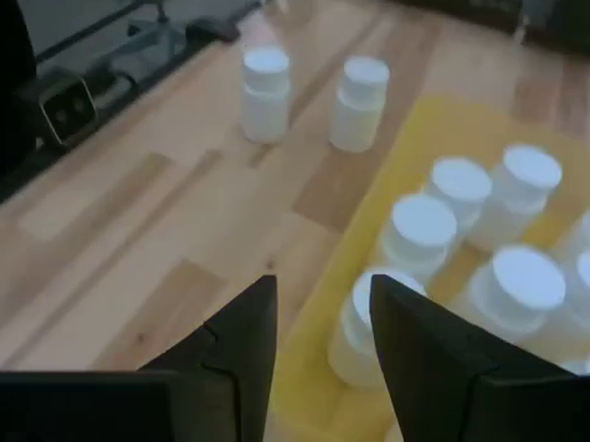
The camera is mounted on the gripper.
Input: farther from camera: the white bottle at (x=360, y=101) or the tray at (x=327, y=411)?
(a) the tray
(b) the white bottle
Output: b
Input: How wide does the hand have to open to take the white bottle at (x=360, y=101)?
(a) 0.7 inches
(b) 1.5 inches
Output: b
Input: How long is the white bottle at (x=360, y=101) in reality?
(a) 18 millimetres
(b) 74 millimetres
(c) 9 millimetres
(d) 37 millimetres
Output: b
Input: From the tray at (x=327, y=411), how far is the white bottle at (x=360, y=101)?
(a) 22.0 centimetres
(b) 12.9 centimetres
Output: a
